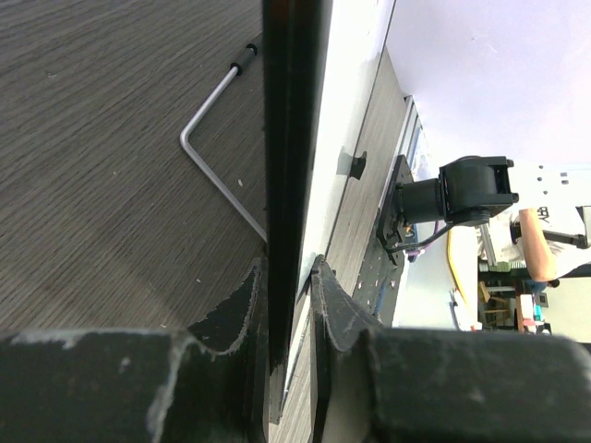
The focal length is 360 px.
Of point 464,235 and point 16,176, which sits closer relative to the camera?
point 16,176

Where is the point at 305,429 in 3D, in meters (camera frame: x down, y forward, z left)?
(0.166, 0.290, -0.007)

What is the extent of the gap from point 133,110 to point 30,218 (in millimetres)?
82

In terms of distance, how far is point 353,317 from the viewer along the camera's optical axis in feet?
0.283

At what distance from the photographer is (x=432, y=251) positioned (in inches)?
28.21

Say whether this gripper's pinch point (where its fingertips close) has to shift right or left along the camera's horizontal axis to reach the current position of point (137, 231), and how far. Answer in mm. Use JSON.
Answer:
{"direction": "left", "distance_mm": 82}

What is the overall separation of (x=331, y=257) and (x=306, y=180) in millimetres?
304

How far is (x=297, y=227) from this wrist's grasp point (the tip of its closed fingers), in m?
0.079

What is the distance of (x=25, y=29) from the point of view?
162 mm

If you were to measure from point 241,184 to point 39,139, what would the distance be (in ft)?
0.434

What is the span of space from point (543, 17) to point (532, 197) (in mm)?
340

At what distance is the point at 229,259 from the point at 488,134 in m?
0.724

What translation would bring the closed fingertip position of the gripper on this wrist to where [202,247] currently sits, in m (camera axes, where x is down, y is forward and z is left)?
(-0.003, 0.080, 0.056)

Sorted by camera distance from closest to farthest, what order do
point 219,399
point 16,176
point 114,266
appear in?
1. point 219,399
2. point 16,176
3. point 114,266

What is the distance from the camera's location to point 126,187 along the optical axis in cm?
19.2

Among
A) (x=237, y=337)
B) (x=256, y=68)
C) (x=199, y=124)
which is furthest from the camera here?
(x=256, y=68)

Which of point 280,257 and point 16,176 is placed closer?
point 280,257

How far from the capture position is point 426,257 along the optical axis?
670 millimetres

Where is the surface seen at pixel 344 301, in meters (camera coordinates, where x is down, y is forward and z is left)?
(0.021, 0.099, -0.013)

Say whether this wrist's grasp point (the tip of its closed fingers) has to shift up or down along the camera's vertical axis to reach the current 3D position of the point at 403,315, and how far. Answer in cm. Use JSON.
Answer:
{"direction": "down", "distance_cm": 11.3}

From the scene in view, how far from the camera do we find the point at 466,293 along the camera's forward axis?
2.985 ft

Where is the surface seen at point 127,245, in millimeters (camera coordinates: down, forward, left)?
(12, 187, 88)

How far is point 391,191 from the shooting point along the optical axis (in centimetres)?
52.7

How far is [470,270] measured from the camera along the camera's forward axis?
1002mm

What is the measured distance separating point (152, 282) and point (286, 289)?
0.438ft

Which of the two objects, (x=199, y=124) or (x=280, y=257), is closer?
(x=280, y=257)

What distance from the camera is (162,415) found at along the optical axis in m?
0.030
